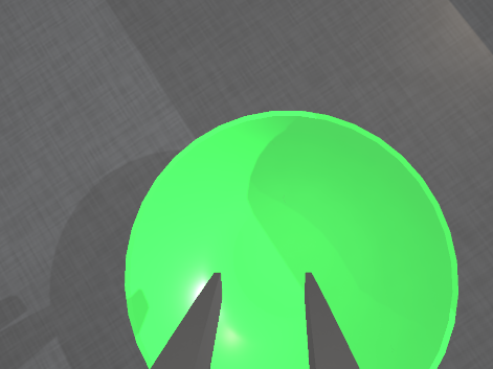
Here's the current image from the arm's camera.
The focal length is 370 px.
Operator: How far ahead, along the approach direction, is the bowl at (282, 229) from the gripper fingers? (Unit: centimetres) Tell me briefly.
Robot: 9.4 centimetres more.
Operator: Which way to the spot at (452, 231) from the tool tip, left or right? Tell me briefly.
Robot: Easy: right.
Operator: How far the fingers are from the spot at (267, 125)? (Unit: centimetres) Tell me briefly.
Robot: 9.6 centimetres, roughly.
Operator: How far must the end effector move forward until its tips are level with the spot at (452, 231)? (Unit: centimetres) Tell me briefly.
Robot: Estimated 9.0 centimetres.
